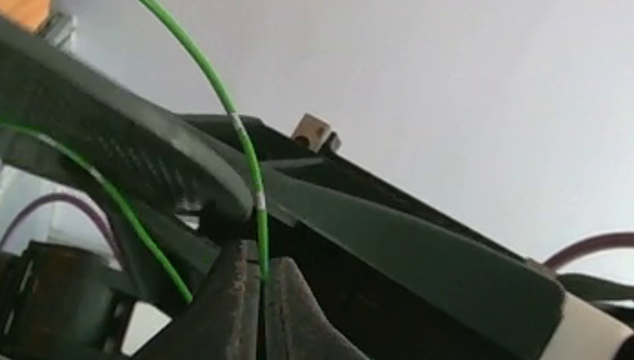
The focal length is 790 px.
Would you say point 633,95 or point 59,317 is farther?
point 633,95

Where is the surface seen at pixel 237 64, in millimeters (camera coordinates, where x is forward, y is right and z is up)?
(760, -79, 112)

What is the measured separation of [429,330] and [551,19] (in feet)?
1.841

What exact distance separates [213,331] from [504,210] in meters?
0.756

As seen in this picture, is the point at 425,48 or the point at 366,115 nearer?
the point at 425,48

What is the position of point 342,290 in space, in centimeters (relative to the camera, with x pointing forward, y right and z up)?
(20.2, 0.6, -2.8)

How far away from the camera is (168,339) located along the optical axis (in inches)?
3.73

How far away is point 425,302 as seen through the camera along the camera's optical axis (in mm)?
196

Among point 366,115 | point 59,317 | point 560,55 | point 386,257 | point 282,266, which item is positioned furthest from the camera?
point 366,115

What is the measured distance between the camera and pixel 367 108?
772 millimetres

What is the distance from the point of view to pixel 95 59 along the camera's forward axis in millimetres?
772

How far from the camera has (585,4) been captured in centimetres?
69.2

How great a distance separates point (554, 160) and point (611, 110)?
73 mm

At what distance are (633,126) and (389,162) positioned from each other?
23.1cm

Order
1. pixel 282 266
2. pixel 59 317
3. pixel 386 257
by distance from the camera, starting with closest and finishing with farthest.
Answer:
1. pixel 282 266
2. pixel 386 257
3. pixel 59 317

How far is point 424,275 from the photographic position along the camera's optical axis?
7.67 inches

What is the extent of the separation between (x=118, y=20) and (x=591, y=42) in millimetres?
438

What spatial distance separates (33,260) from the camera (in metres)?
0.505

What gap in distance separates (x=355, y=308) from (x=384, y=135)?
592 millimetres

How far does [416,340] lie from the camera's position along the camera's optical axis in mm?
205

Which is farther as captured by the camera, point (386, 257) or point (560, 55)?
point (560, 55)

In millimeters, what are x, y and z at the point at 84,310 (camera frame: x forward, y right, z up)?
(491, -148, -83)

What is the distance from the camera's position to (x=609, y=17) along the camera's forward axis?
69.7 cm
